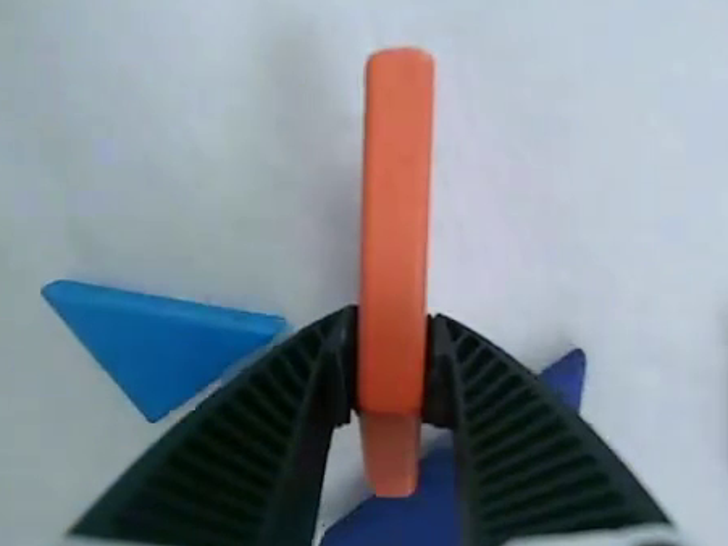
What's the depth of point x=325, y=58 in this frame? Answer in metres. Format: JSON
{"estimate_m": 0.151}
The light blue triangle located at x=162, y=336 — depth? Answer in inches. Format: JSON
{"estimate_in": 6.5}
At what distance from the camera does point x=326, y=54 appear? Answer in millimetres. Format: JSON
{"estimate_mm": 151}
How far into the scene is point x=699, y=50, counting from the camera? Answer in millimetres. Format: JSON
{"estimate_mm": 141}
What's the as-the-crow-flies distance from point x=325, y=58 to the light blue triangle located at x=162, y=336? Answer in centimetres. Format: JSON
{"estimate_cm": 7.0}
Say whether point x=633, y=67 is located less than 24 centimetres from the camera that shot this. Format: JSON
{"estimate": true}
